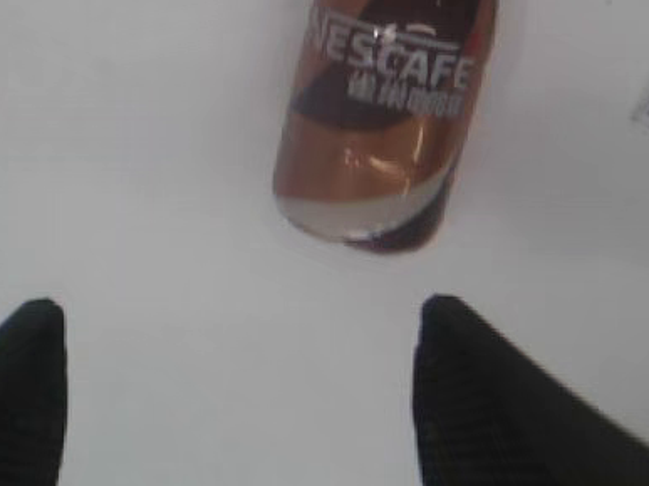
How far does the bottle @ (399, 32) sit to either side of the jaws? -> 47 mm to the right
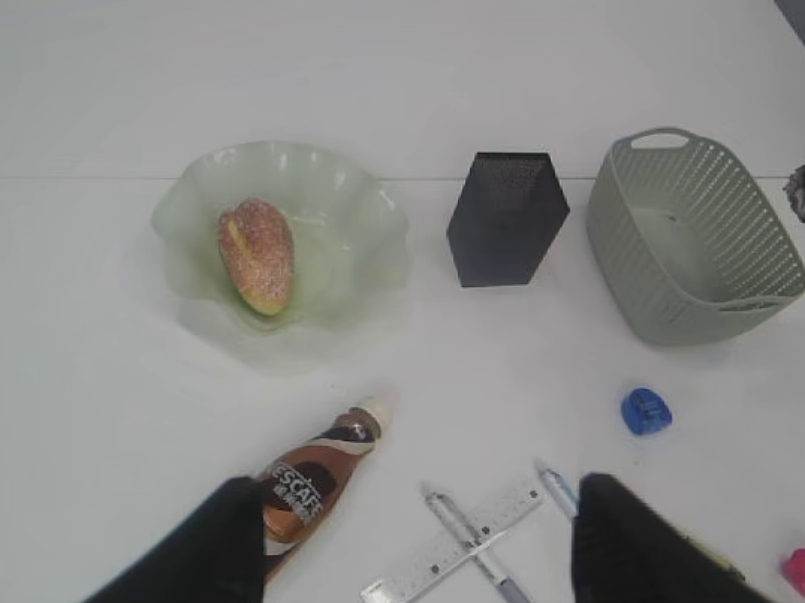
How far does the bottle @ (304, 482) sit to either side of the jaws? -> 76 mm to the left
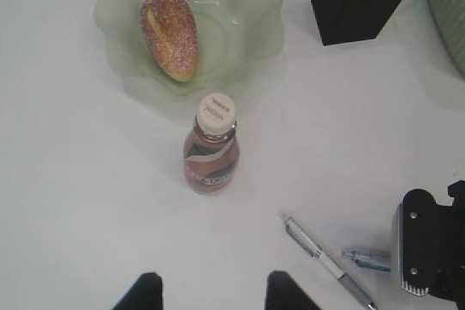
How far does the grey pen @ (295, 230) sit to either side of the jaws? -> 94 mm to the right
